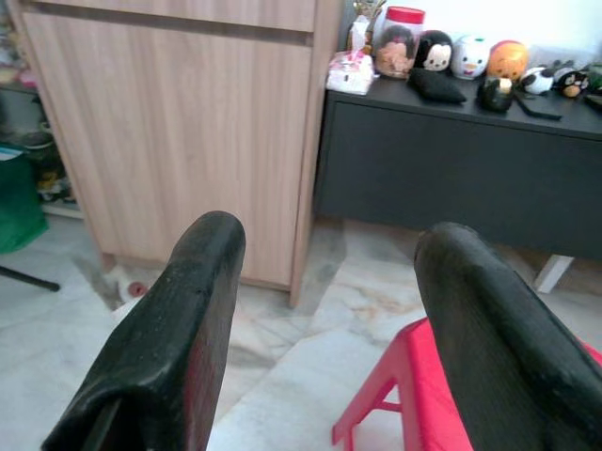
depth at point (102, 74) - 71.9 centimetres
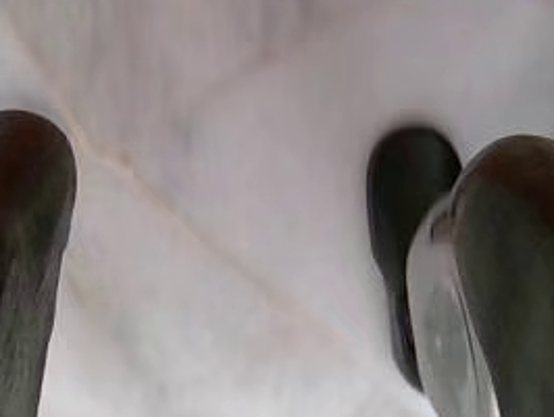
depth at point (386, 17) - 59.3 centimetres
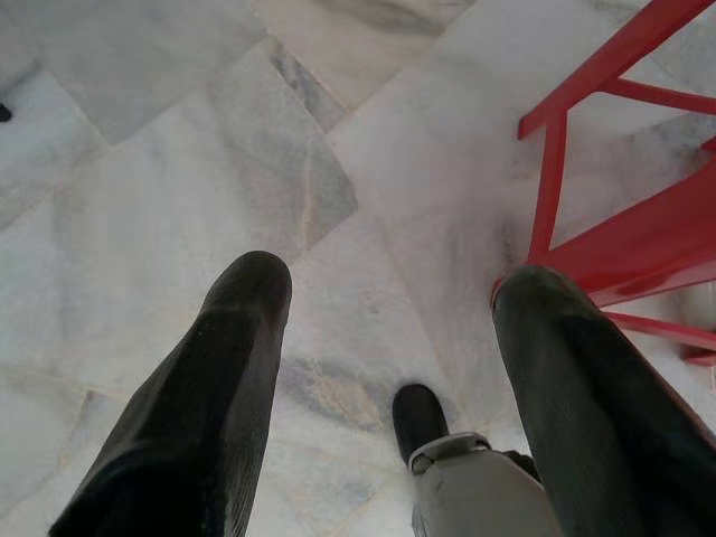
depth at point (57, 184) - 67.6 centimetres
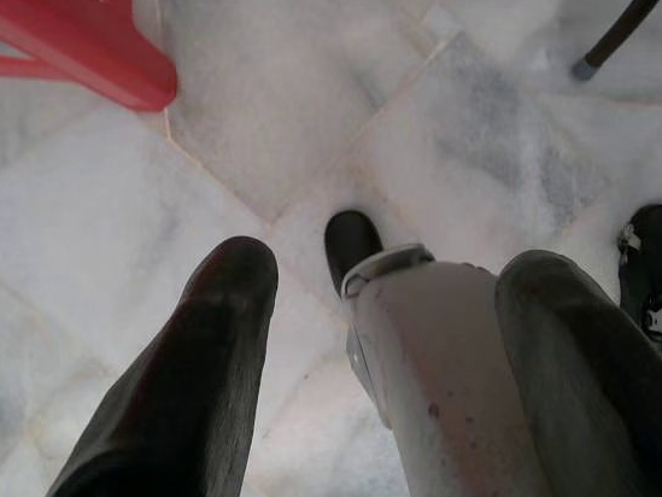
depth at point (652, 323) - 55.6 centimetres
